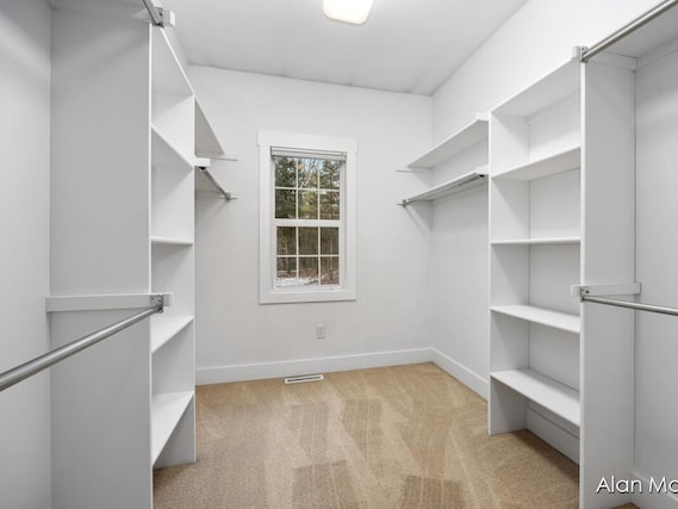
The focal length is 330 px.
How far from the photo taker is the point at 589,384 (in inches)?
55.5

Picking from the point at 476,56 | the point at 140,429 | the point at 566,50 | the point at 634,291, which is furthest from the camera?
the point at 476,56

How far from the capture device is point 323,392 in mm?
2671

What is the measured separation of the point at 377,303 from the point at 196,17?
271 cm

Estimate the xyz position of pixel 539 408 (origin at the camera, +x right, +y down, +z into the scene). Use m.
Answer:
(1.25, 0.96, 1.99)

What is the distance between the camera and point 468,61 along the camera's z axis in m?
2.70

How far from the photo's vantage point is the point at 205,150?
285 cm

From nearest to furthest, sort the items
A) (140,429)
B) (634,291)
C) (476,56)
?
(140,429) → (634,291) → (476,56)

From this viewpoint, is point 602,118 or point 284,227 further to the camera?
point 284,227

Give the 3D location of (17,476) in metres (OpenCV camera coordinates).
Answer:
(-0.98, 0.67, 1.03)

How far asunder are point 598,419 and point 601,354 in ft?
0.94

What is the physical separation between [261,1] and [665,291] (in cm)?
275

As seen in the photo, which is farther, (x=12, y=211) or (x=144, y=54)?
(x=144, y=54)

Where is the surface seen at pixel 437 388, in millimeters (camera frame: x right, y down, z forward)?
(835, 1120, 2708)

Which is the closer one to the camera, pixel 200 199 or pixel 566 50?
pixel 566 50

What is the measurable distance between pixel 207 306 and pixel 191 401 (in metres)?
1.20

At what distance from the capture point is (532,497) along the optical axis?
1496 mm

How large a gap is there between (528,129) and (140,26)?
210cm

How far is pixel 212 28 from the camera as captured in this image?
2.41 metres

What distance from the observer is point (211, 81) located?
2922 mm

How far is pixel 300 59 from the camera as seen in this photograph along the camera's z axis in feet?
9.08

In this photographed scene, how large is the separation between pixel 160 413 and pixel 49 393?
1.77 feet

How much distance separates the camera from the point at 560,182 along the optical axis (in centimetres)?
183
